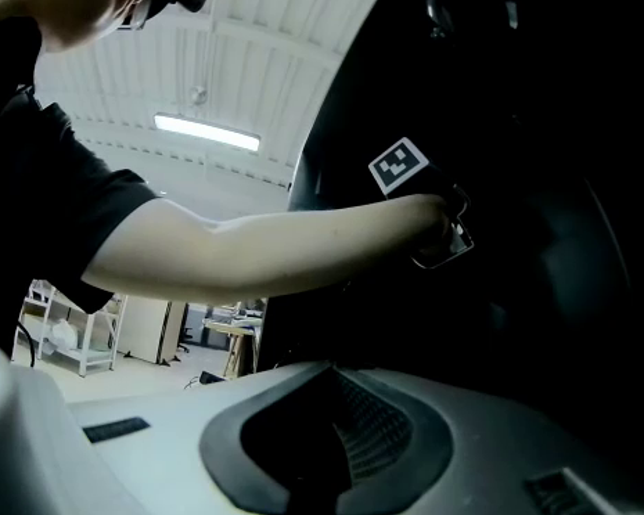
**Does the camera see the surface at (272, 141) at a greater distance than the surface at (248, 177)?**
no

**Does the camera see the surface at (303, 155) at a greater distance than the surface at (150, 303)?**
no

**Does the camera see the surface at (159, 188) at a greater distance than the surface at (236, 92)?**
yes

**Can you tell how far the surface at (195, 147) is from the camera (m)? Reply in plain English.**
2.44 m or so.

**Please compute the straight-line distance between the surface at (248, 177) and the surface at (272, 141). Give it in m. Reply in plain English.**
Best guess: 0.79 m.

